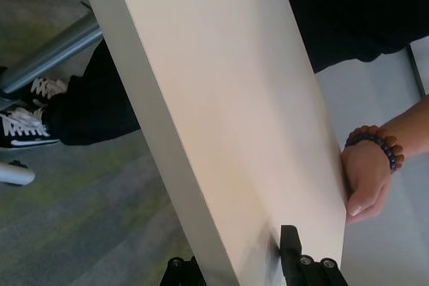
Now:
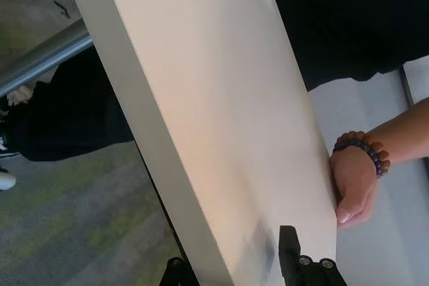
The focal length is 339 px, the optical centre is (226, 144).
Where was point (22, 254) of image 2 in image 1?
[64, 231]
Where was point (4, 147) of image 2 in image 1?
[47, 134]
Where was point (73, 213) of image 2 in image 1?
[105, 195]
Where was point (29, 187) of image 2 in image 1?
[67, 171]
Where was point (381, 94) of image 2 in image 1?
[391, 77]
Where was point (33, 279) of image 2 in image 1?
[75, 253]
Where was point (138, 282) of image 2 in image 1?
[166, 259]
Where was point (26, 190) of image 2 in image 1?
[64, 174]
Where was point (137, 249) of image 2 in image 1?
[163, 230]
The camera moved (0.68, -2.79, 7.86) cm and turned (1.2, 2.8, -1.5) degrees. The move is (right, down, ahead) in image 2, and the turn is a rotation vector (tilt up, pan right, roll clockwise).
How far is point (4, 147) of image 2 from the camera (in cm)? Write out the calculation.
Match in image 1: (47, 134)
Lens distortion: small
Without the rotation = (47, 134) rotated by (-1.2, -2.8, 1.5) degrees = (26, 136)
Disparity in x = 26 - 4 = 22 px
Pixels from centre = 26 - 226 = -200 px
Depth = (focal length · move right - pixels from centre · move ahead) / disparity = (339 · 0.68 - (-200) · 7.86) / 22 = (230.52 - (-1572)) / 22 = 1802.52 / 22 = 81.9 cm
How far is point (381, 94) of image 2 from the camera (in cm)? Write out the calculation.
Match in image 1: (391, 77)
Lens distortion: small
Without the rotation = (391, 77) rotated by (-1.2, -2.8, 1.5) degrees = (372, 90)
Disparity in x = 372 - 381 = -9 px, too small to triangulate
Depth by eye ≈ 103.6 cm
